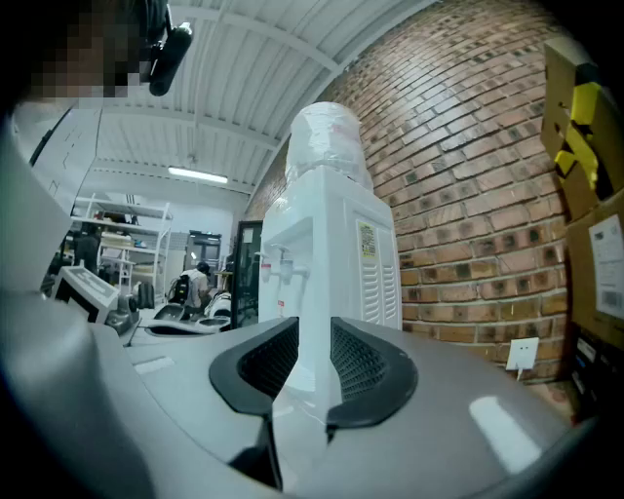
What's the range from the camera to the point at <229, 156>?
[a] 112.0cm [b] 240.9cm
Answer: [b] 240.9cm
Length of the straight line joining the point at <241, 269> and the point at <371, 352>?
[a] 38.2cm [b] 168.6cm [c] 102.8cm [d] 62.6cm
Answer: [c] 102.8cm
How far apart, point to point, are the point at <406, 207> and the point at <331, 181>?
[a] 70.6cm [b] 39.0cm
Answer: [b] 39.0cm
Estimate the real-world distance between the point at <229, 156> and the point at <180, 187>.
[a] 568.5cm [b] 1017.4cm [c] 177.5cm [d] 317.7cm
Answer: [c] 177.5cm
